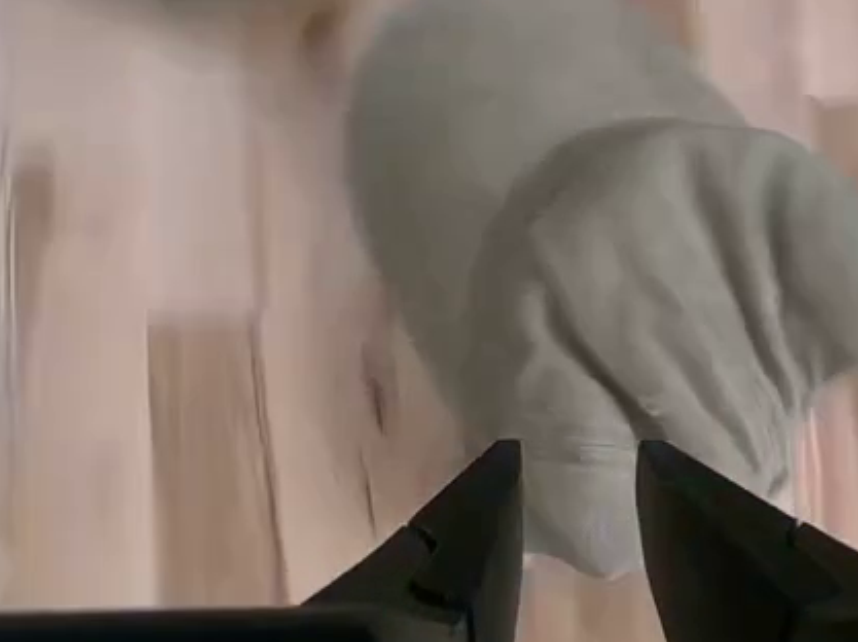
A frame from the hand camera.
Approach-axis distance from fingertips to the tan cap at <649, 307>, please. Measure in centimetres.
10.2 cm.
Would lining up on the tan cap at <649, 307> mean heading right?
yes
